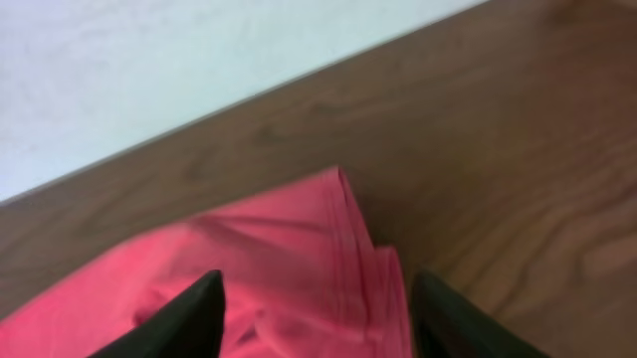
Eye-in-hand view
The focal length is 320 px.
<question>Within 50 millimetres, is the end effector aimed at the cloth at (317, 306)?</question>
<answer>Nope</answer>
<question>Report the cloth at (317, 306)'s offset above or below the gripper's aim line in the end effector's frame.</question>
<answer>Down by 11.6 centimetres</answer>
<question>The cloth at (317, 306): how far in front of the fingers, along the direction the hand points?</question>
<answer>Approx. 10.6 centimetres</answer>
